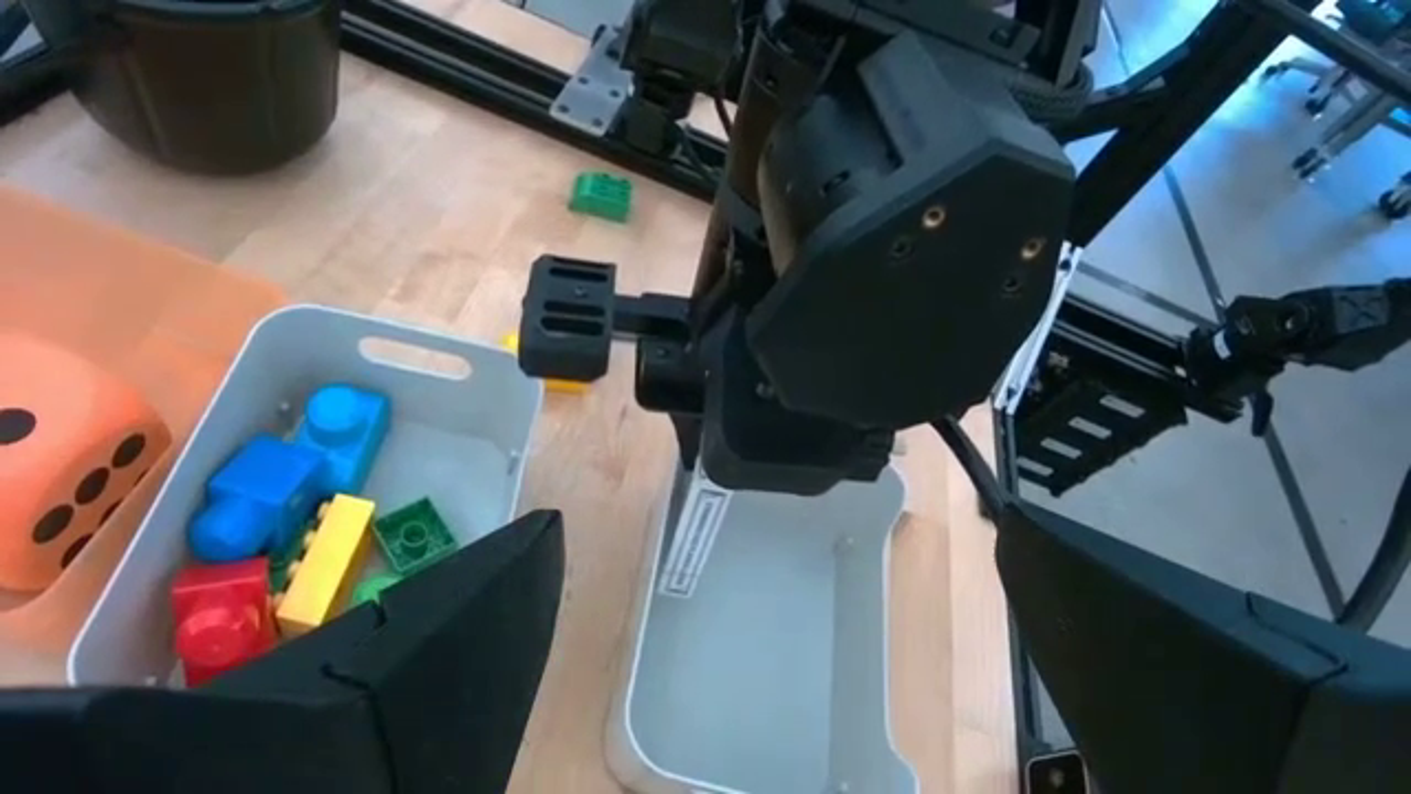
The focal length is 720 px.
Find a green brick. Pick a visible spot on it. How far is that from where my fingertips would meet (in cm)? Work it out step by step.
Where the fingertips would meet: at (777, 529), depth ≈ 11.0 cm
Green brick: at (600, 199), depth ≈ 57.1 cm
Ahead = object depth - fingertip depth = 57.1 - 11.0 = 46.1 cm
Right of the fingertips ≈ -9.8 cm
Down from the fingertips ≈ -18.3 cm
Distance = sqrt(ahead^2 + right^2 + down^2) = sqrt(46.1^2 + (-9.8)^2 + (-18.3)^2) = 50.6 cm
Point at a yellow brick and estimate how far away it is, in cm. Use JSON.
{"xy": [331, 565], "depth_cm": 32.9}
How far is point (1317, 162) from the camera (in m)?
3.74
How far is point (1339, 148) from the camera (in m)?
3.85
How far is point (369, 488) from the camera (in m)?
0.39
